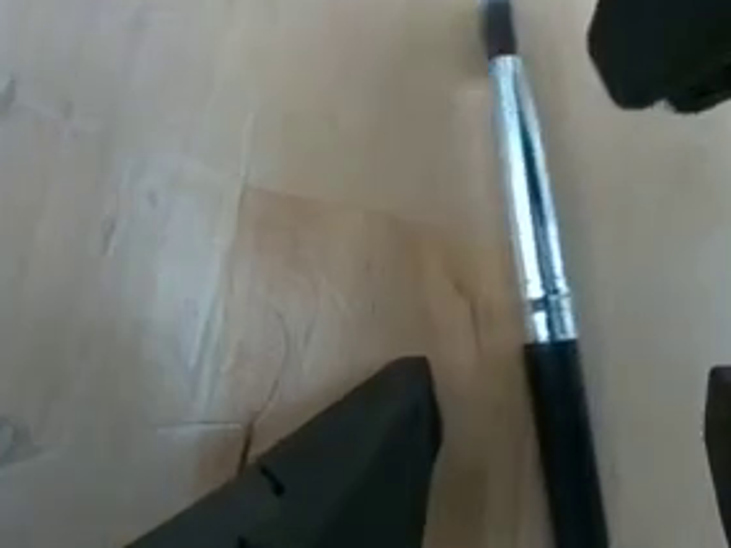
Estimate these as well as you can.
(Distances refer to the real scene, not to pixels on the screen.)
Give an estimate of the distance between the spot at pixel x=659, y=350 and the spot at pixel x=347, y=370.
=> 0.05 meters
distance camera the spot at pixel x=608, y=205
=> 0.12 meters
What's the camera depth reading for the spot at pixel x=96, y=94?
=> 0.11 meters
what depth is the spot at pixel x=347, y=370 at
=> 0.11 meters
